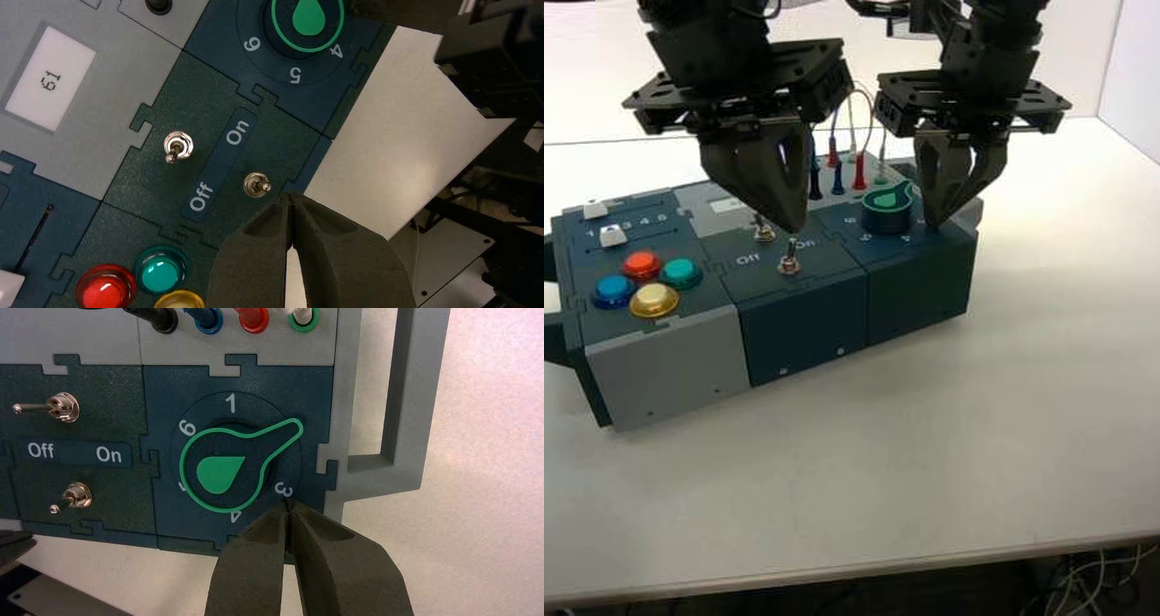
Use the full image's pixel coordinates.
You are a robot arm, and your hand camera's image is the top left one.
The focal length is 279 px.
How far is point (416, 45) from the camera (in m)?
0.28
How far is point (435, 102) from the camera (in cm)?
30.1
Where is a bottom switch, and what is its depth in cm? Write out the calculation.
Location: (257, 186)
Edge pixels: (250, 173), (262, 196)
Size in the image = √((262 - 250)² + (196 - 173)²) = 26 px
True size ≈ 1.7 cm
Depth = focal length × true size / size in the image = 279 × 1.7 / 26 = 18.2 cm
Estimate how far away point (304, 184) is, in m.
0.19
